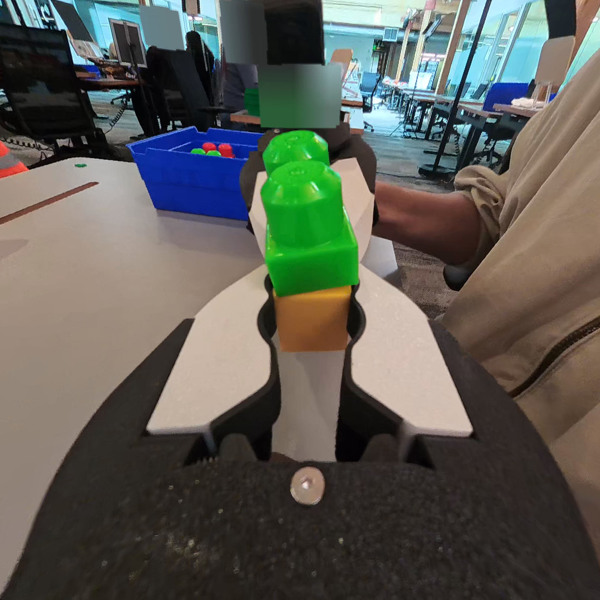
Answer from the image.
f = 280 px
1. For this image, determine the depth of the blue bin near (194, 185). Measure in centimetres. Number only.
45.3
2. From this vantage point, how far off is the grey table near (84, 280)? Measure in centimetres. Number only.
34.2
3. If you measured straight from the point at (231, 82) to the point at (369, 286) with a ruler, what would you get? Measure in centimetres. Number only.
250.6
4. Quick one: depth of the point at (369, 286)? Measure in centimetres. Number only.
10.8
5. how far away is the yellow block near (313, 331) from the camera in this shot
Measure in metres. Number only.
0.119
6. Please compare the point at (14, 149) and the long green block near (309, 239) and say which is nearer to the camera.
long green block near (309, 239)
